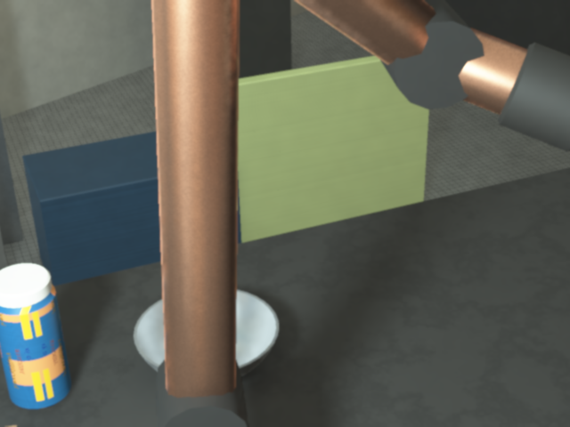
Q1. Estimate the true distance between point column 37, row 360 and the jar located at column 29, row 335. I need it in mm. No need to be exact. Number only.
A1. 31

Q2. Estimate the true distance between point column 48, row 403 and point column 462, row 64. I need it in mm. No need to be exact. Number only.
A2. 523

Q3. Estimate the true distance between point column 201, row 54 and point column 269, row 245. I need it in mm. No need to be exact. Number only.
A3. 644

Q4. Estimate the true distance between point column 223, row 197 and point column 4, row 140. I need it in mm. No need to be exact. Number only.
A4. 2301

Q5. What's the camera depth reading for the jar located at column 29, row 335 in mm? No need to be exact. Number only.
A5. 886

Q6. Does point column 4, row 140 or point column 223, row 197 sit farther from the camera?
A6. point column 4, row 140

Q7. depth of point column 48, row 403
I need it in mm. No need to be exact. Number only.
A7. 930

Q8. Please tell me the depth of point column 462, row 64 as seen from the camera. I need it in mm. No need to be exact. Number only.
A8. 691

